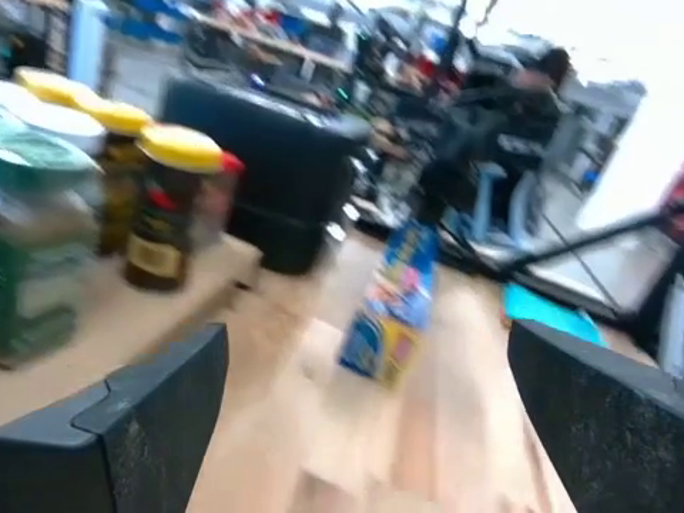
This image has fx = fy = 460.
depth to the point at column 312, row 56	4376 millimetres
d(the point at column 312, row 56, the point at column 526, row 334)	4697 millimetres
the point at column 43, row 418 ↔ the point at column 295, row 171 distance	436 millimetres
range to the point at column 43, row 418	60 millimetres
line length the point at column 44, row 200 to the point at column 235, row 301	244 millimetres
